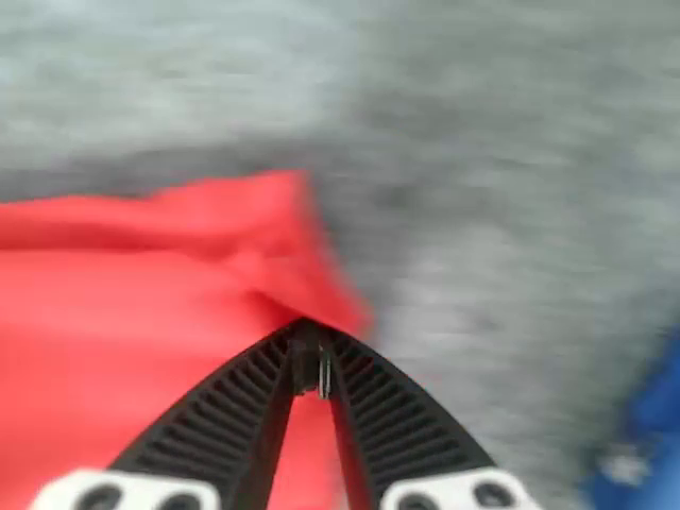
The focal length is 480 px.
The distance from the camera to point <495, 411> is 169 mm.
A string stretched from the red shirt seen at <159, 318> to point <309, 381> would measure 52 mm.
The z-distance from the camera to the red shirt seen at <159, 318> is 143 mm.
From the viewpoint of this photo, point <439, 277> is 150 mm away.
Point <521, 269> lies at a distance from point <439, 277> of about 25 mm.
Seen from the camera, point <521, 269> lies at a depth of 149 mm.
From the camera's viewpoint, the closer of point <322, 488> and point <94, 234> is point <94, 234>.
